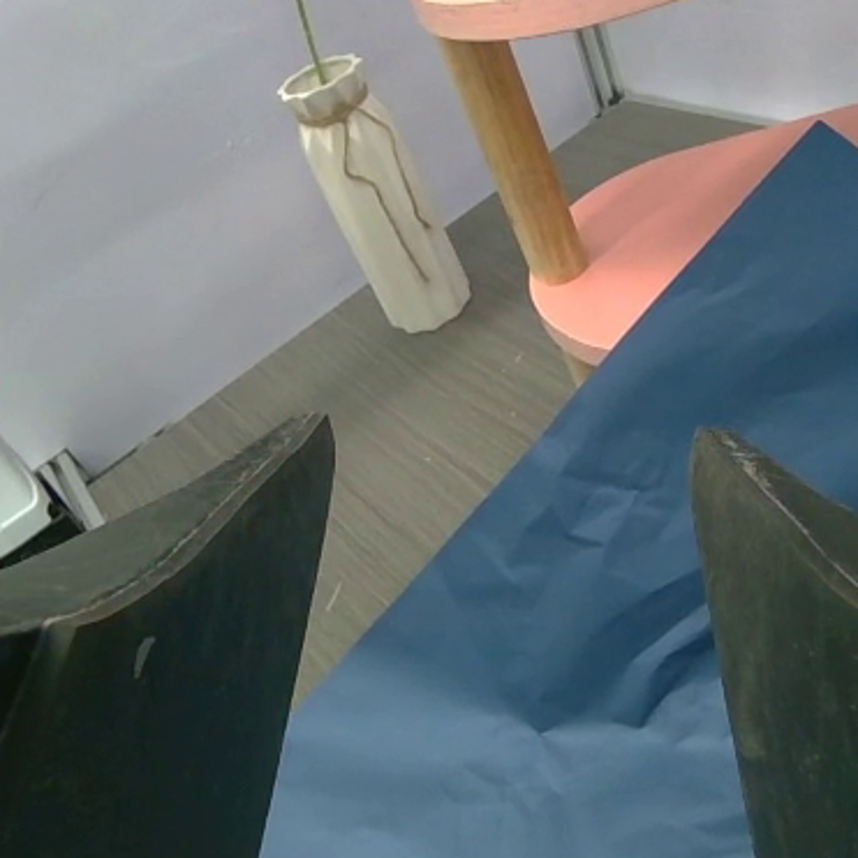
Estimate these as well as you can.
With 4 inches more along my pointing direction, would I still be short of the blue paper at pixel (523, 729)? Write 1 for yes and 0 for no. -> 0
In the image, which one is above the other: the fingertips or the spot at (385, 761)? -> the fingertips
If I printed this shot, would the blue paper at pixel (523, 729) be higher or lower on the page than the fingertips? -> lower
